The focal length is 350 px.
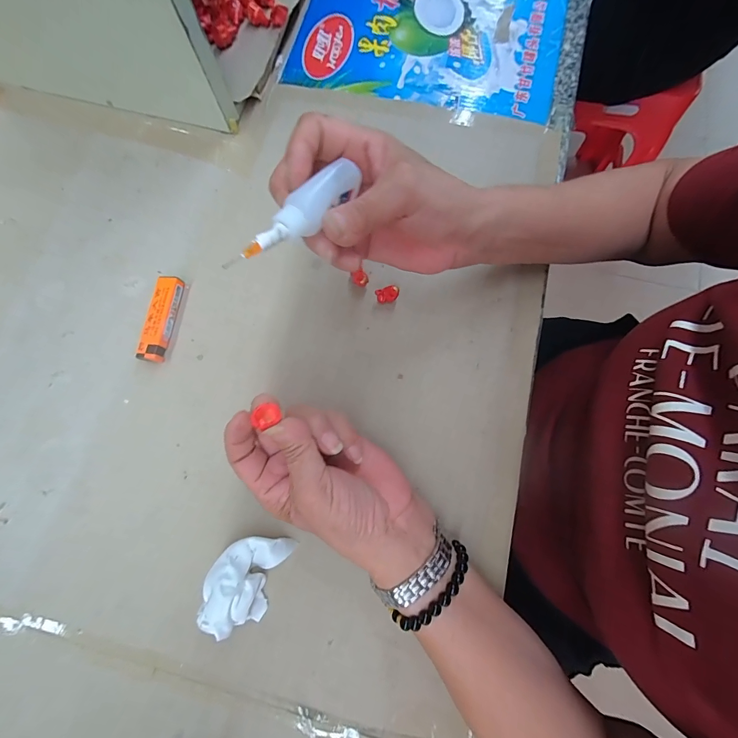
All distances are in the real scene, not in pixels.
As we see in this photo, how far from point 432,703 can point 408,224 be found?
33.6cm

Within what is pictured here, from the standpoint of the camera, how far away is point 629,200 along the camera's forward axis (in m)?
0.272

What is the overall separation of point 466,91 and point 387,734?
0.582 meters

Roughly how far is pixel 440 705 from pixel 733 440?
0.855 feet

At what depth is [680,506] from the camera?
17.8 centimetres

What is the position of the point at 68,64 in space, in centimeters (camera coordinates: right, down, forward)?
(-32.1, -32.5, 37.0)

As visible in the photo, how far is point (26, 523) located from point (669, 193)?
589 mm

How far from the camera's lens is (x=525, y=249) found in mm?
271

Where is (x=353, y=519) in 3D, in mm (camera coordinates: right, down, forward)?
(-10, 90, 207)

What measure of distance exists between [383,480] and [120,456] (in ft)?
0.758

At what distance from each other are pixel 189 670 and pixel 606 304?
62.1cm

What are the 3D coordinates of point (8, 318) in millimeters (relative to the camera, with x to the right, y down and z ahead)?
(-345, -48, 332)

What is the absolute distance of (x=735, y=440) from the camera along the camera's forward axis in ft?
0.595

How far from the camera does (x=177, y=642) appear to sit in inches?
10.25

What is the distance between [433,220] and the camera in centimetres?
20.9

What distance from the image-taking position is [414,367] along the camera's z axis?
306mm

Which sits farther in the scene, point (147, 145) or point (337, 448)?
point (147, 145)

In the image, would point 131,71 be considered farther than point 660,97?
No

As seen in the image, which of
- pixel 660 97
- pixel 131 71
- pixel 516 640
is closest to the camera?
pixel 516 640

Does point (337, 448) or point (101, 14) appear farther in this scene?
point (101, 14)

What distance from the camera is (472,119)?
367 millimetres

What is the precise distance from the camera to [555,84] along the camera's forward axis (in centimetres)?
38.7

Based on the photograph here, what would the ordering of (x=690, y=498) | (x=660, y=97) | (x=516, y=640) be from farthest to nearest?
(x=660, y=97), (x=516, y=640), (x=690, y=498)
